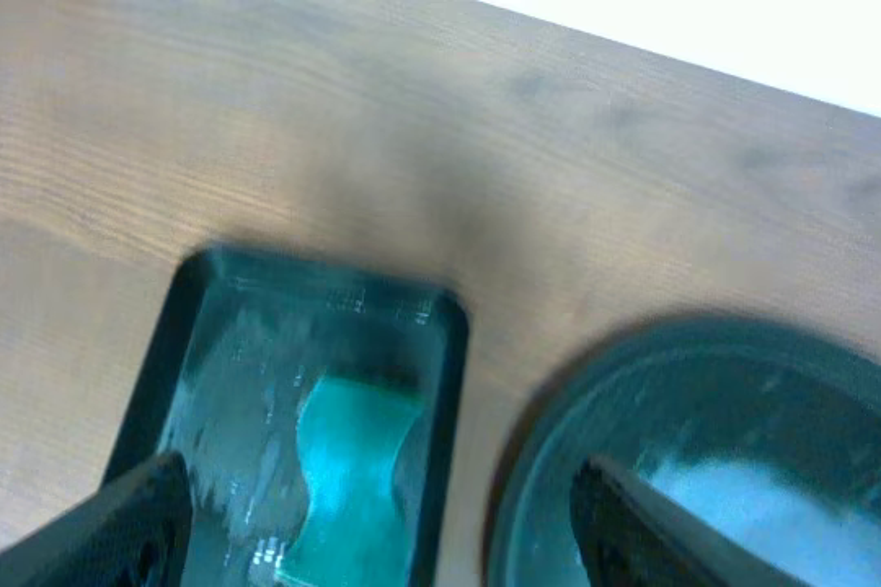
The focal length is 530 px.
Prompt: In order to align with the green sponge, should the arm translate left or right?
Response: Left.

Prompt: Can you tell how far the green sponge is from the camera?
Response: Roughly 290 mm.

